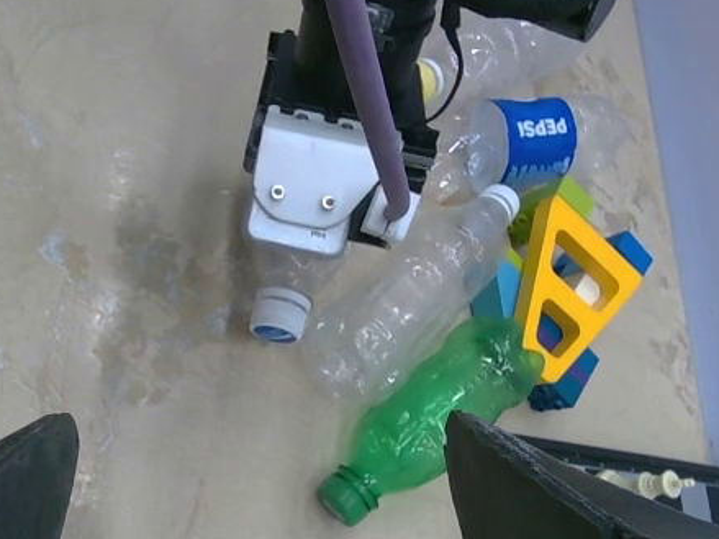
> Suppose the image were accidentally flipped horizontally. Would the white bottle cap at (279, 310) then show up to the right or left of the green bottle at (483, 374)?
Right.
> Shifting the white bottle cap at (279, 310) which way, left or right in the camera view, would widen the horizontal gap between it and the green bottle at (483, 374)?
Left.
